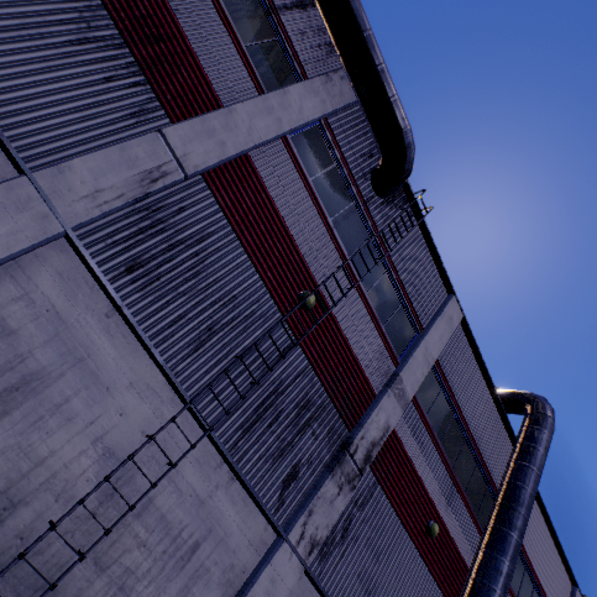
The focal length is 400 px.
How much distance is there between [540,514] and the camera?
56.1 feet

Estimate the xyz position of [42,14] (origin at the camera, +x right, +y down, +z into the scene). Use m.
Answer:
(-4.19, -4.62, 6.61)

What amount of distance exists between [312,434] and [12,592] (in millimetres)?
5927

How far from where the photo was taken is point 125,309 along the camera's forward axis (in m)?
6.40

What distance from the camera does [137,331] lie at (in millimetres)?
6482

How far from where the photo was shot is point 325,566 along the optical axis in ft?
28.4

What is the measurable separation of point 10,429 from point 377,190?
421 inches

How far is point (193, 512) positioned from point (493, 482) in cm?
1242

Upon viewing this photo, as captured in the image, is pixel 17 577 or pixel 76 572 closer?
pixel 17 577

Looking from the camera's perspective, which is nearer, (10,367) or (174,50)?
(10,367)

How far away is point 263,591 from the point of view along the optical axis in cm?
727

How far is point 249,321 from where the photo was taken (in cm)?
836

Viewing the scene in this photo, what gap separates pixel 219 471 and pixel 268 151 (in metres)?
7.18

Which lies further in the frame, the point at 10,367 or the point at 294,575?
the point at 294,575

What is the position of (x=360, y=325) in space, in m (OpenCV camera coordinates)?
(1.66, 0.77, 10.84)

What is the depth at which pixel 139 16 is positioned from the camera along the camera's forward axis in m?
7.82

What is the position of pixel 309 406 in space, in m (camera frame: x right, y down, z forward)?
(0.25, 2.53, 9.12)

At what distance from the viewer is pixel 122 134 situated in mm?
7183

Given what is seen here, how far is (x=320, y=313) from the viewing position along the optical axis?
32.4ft

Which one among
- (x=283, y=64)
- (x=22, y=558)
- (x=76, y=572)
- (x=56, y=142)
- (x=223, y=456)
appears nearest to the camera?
(x=22, y=558)

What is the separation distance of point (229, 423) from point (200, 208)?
14.3 feet

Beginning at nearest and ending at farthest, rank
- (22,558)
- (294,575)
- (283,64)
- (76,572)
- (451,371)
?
(22,558)
(76,572)
(294,575)
(283,64)
(451,371)

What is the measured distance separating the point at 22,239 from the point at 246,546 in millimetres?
6721
